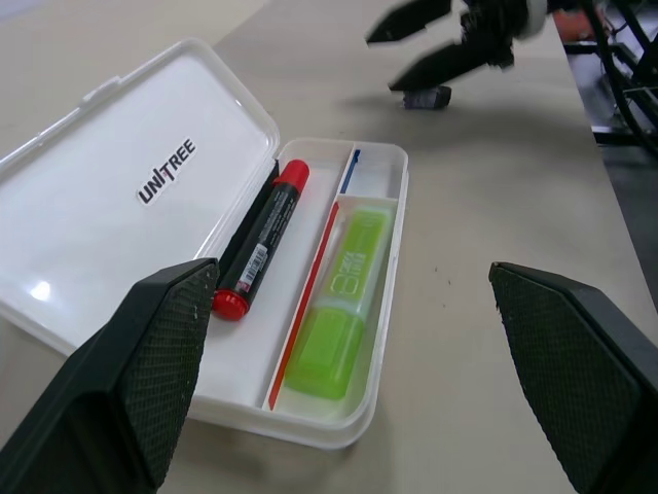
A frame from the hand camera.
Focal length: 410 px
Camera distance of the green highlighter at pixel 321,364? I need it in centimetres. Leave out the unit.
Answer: 16.8
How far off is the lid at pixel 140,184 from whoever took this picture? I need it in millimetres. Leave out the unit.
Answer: 192
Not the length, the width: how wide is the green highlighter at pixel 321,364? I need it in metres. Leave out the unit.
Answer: 0.025
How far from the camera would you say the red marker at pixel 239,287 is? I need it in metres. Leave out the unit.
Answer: 0.193
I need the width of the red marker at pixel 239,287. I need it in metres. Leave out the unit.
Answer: 0.016
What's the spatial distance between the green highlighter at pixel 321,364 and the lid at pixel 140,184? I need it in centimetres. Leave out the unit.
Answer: 12.0
